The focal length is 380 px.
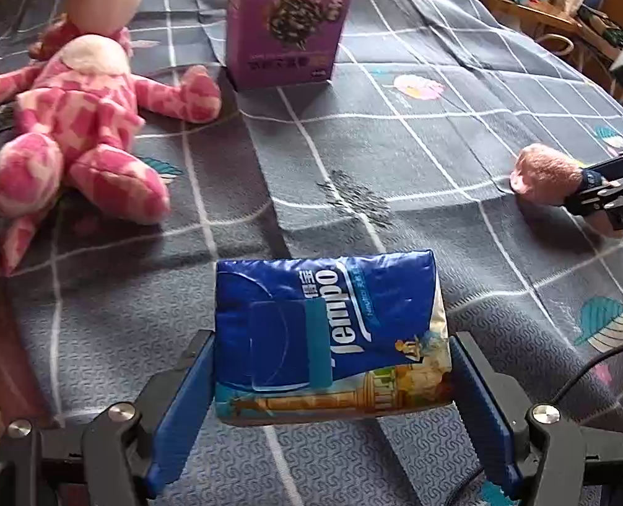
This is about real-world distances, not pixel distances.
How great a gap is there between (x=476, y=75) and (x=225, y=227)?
40.5cm

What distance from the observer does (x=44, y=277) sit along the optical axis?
19.4 cm

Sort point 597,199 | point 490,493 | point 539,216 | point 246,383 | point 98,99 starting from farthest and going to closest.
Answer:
point 539,216 > point 597,199 > point 98,99 > point 490,493 > point 246,383

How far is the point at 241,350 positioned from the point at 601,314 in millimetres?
268

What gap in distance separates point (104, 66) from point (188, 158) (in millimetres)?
95

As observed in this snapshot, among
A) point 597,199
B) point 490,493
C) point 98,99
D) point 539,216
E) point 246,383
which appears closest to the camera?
point 246,383

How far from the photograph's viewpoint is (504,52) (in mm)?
493

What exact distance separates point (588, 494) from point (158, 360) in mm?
254

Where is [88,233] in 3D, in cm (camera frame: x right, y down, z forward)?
(-14.5, -1.1, 21.7)

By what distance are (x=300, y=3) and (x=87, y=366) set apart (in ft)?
1.016

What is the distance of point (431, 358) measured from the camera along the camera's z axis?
0.341 ft

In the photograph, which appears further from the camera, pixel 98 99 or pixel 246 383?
pixel 98 99

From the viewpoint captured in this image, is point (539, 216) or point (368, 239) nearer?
point (368, 239)

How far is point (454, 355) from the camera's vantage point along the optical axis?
101 millimetres

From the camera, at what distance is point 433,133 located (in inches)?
13.29

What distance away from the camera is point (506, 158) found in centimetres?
33.0

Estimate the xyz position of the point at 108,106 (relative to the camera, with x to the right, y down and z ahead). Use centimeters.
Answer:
(-12.7, -8.8, 19.9)

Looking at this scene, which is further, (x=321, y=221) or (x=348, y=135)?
(x=348, y=135)

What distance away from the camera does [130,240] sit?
8.55 inches

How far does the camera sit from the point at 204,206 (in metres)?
0.240

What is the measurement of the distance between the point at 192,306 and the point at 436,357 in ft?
0.450

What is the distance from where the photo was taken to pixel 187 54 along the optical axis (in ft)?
1.193

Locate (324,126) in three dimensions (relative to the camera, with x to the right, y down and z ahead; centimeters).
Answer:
(1.1, -10.8, 31.3)
